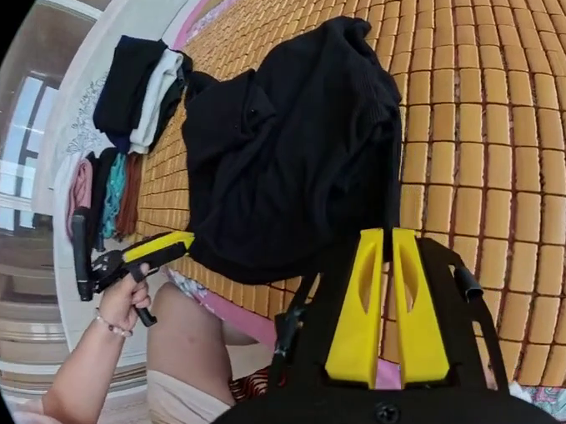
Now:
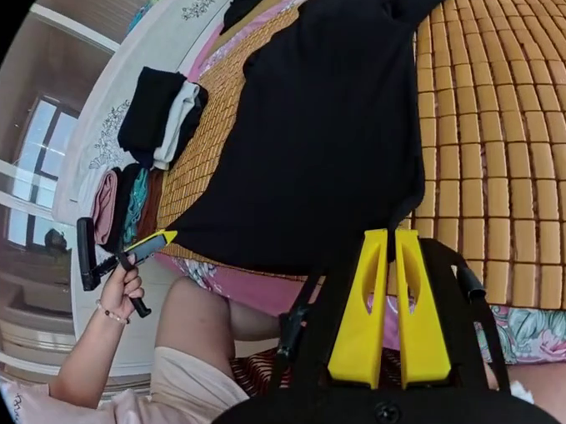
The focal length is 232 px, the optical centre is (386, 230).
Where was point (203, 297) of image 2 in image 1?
[192, 310]
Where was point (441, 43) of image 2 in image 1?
[513, 34]
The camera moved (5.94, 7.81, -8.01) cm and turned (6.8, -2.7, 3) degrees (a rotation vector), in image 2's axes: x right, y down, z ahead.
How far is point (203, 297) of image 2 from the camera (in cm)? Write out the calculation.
Match in image 1: (192, 310)
Lens distortion: too large to triangulate
Depth by eye ≈ 47.7 cm
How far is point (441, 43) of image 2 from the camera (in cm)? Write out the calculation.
Match in image 1: (513, 34)
Lens distortion: too large to triangulate
Depth by eye ≈ 28.7 cm
